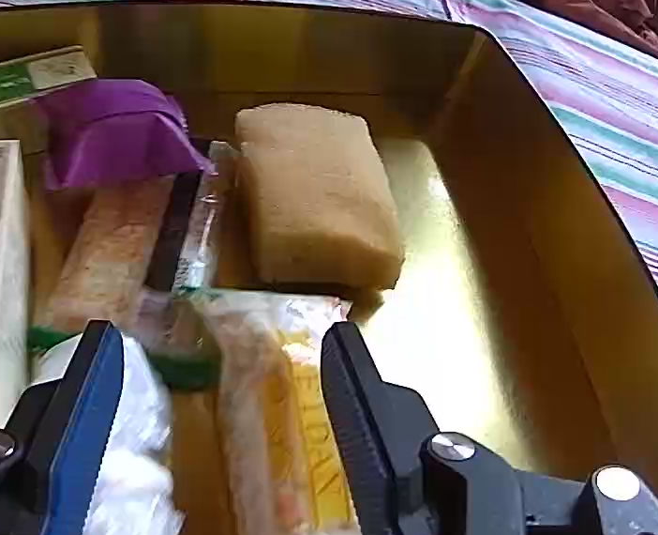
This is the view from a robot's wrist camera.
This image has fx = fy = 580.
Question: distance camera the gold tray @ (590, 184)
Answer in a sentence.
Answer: The scene depth at the gold tray @ (590, 184) is 222 mm.

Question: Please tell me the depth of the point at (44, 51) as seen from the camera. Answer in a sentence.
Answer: The picture puts the point at (44, 51) at a depth of 211 mm.

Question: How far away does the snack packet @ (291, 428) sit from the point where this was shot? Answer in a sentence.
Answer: The z-distance from the camera to the snack packet @ (291, 428) is 148 mm.

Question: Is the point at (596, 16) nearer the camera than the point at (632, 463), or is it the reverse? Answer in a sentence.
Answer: Comparing the point at (596, 16) and the point at (632, 463), the smaller distance from the camera belongs to the point at (632, 463).

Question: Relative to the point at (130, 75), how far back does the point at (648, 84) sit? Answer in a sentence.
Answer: Compared with the point at (130, 75), the point at (648, 84) is farther from the lens by 195 mm.

